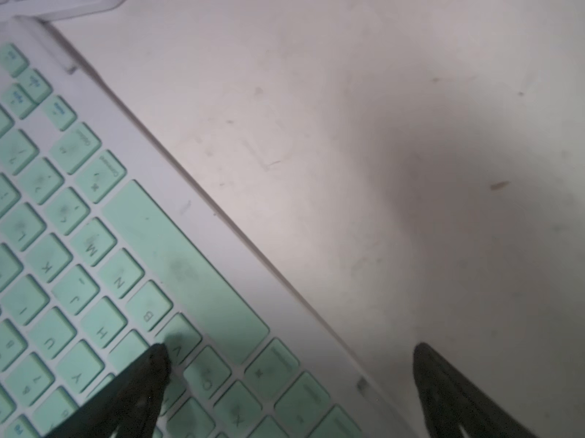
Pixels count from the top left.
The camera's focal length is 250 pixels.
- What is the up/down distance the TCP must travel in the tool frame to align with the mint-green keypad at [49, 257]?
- Jog 3.3 centimeters up.
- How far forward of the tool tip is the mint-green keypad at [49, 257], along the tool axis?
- 1.4 centimeters from the fingertips.
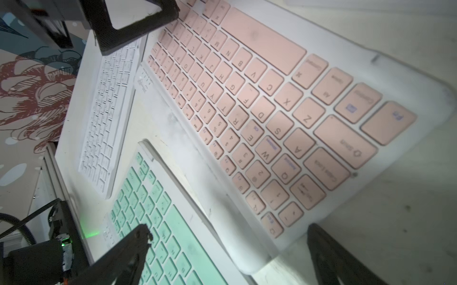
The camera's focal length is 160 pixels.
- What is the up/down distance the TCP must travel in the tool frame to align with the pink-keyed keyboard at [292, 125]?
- Jog 4.7 centimeters up.
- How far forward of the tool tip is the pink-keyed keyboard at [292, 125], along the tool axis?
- 4.1 centimeters from the fingertips.
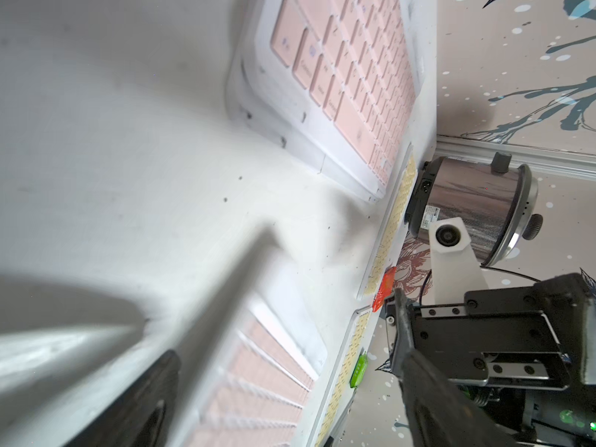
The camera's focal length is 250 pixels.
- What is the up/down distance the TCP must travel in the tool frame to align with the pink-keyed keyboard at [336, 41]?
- Jog 10.5 centimeters up.
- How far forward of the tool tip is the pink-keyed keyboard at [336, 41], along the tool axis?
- 8.8 centimeters from the fingertips.
